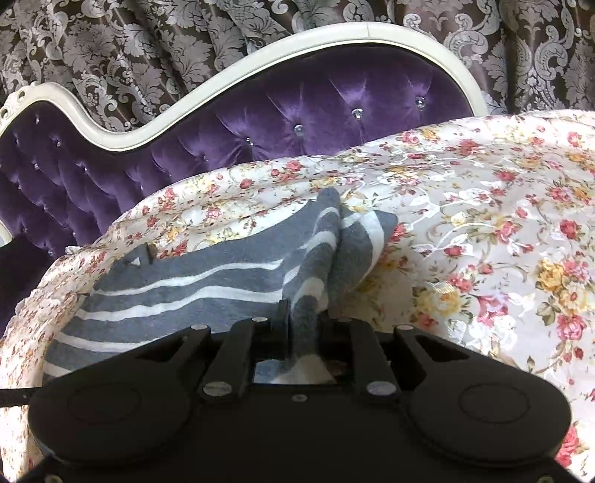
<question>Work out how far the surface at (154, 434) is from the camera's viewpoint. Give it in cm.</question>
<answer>3.9 centimeters</answer>
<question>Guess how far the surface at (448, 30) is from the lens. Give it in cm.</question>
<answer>29.9 centimeters</answer>
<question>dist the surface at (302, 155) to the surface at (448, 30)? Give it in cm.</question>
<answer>33.4 centimeters</answer>
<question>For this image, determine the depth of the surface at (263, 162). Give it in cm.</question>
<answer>42.2 centimeters</answer>
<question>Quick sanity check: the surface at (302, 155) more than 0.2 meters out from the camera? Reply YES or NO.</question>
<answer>YES</answer>
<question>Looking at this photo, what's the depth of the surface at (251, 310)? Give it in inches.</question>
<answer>6.5 inches</answer>
